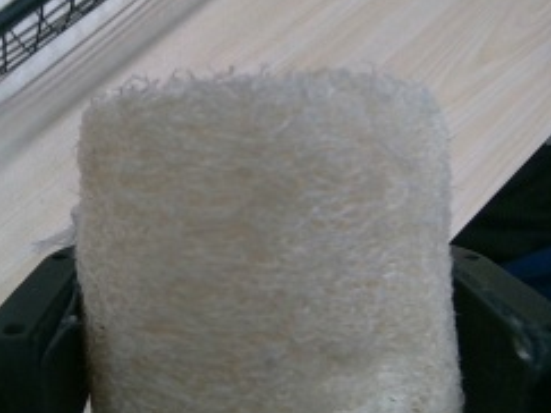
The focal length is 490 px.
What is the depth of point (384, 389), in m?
0.068
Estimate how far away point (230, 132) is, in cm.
6.3
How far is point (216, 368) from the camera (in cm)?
6.7
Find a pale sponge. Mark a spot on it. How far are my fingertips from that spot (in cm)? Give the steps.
Where the fingertips would meet: at (255, 275), depth ≈ 11.4 cm
Pale sponge: at (264, 255), depth ≈ 6.5 cm
Ahead = object depth - fingertip depth = 6.5 - 11.4 = -4.9 cm
Right of the fingertips ≈ -0.3 cm
Down from the fingertips ≈ -0.6 cm
Distance = √(ahead² + right² + down²) = √((-4.9)² + (-0.3)² + (-0.6)²) = 4.9 cm
